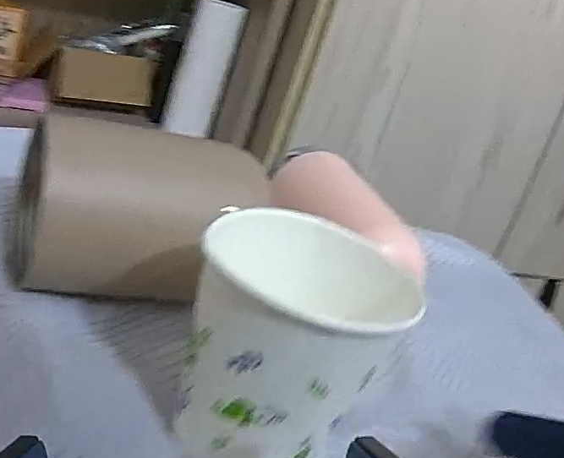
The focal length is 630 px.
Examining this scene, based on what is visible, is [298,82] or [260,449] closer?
[260,449]

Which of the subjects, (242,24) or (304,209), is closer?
(304,209)

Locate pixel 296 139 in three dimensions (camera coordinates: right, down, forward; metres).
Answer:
(0.017, -0.098, 0.683)

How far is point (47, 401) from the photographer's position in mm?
198

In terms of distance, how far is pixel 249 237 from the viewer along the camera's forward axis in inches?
7.93

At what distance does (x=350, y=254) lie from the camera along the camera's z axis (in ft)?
0.707

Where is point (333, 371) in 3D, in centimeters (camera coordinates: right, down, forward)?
(1.5, 4.0, 17.5)

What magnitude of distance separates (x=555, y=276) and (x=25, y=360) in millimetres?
933

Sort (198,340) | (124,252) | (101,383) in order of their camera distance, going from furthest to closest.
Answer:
(124,252)
(101,383)
(198,340)

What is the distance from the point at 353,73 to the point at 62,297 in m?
0.489

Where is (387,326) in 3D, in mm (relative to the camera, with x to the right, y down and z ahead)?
(30, 27, 173)

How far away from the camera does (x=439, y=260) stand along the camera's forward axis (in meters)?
0.458

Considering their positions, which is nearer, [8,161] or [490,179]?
[8,161]

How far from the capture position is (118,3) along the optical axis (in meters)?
0.851

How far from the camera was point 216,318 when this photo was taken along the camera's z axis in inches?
6.94

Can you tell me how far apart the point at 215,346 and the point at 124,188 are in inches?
3.25

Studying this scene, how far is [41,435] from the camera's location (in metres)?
0.183

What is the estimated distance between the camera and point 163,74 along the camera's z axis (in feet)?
2.540

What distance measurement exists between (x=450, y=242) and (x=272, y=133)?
26.4 centimetres

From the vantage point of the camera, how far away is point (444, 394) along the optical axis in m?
0.293

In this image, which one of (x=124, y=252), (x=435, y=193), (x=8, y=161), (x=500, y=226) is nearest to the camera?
(x=124, y=252)

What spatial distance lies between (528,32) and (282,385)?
2.251 ft

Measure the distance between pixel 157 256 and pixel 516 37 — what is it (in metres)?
0.628
